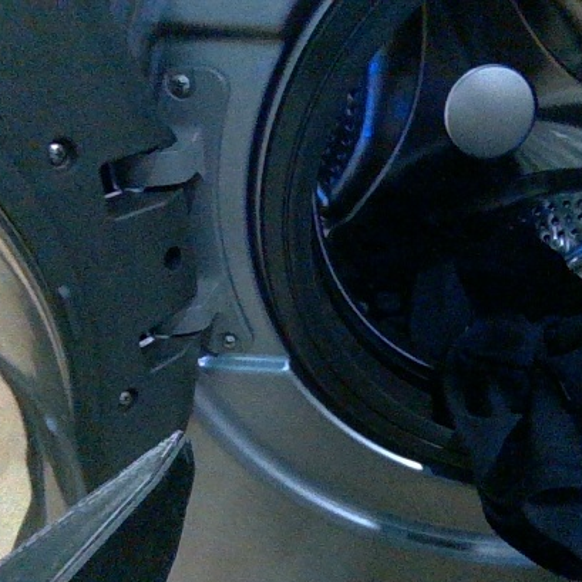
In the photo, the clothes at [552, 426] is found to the right of the gripper.
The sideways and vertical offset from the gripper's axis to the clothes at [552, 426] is 117 millimeters right and 170 millimeters down.
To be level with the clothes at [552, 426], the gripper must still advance 227 millimeters.
